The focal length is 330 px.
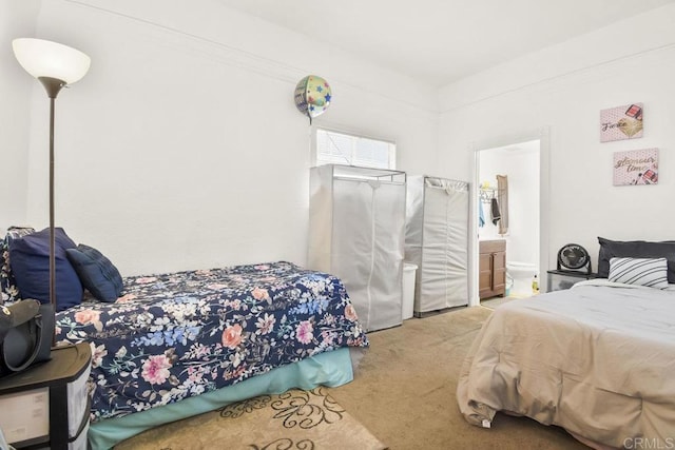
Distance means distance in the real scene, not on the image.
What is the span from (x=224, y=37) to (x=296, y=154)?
3.95 feet

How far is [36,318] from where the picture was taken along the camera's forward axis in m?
1.21

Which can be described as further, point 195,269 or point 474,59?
point 474,59

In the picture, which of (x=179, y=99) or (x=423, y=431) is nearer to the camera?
(x=423, y=431)

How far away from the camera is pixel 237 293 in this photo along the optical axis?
204 centimetres

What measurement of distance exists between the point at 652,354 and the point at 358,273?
2.14 m

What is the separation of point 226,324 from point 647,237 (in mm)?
3602

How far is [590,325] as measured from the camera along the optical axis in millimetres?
1621

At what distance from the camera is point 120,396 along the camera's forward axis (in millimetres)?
1609

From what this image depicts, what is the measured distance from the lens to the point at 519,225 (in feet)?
19.3

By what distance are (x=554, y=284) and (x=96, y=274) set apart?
3.82m

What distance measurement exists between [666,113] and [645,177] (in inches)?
22.4

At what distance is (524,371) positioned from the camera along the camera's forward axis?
1778 mm

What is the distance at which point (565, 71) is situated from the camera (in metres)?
3.51

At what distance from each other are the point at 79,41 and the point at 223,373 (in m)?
2.54

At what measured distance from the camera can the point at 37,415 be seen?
3.72 ft

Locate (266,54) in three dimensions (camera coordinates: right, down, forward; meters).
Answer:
(-0.68, -1.64, 3.19)

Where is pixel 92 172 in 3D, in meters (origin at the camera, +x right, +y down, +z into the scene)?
(-1.80, -0.39, 2.44)

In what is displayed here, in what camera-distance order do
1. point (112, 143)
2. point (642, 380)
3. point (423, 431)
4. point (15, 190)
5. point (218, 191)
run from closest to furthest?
point (642, 380)
point (423, 431)
point (15, 190)
point (112, 143)
point (218, 191)

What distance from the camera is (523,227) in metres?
5.83

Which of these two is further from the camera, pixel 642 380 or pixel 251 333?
pixel 251 333

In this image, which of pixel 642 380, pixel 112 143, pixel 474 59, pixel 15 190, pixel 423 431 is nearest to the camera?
pixel 642 380

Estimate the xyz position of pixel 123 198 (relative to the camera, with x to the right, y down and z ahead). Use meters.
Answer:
(-1.64, -0.20, 2.55)
